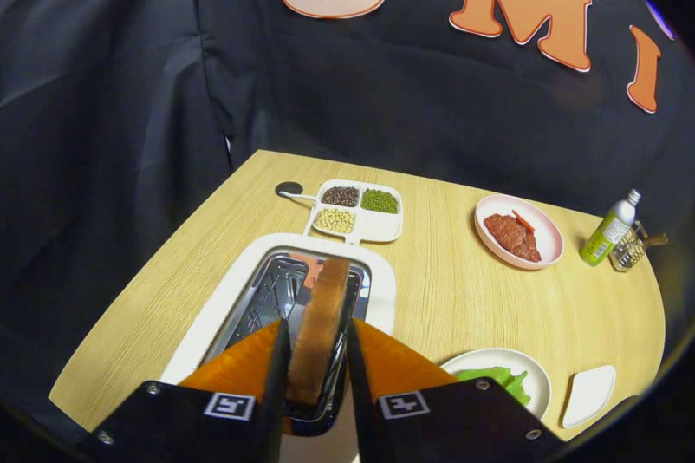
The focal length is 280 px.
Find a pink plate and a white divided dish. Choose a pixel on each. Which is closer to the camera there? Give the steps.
Pink plate: pixel (497, 203), depth ≈ 49.4 cm
White divided dish: pixel (378, 227), depth ≈ 44.3 cm
Compare the depths: 44.3 < 49.4
Closer to the camera: white divided dish
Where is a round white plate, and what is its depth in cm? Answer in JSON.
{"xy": [490, 357], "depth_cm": 24.5}
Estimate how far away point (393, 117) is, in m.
0.658
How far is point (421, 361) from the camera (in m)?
0.089
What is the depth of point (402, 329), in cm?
30.9
